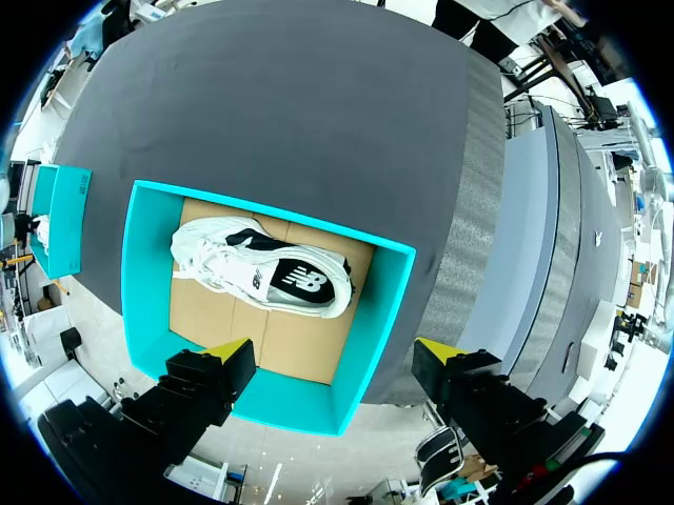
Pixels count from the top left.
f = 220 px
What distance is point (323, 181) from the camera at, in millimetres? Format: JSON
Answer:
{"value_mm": 349}
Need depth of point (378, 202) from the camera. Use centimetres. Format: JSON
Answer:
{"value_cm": 36.0}
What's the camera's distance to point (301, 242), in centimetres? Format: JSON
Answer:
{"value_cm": 35.4}
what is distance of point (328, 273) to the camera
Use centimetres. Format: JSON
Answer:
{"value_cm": 26.6}
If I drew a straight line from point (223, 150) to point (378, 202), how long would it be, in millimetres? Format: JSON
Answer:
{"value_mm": 290}
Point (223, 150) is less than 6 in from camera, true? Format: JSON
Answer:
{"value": false}
